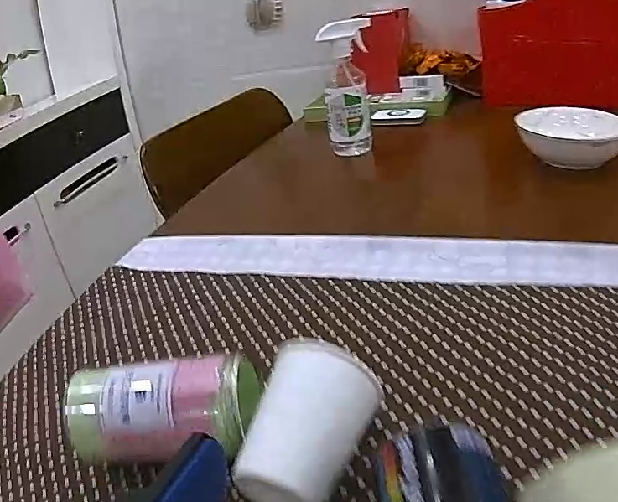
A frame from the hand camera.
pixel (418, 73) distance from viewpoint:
108.3cm
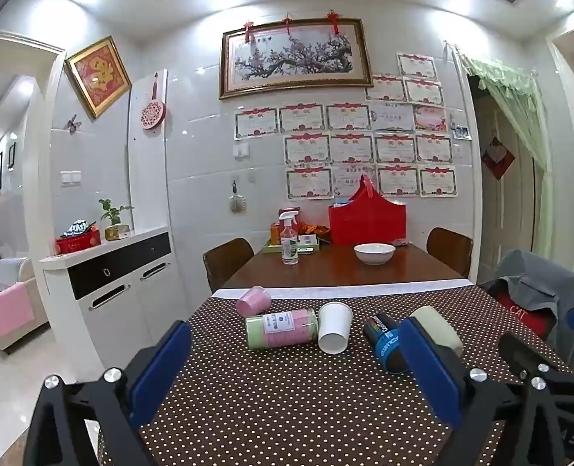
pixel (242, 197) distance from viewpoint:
151.6cm
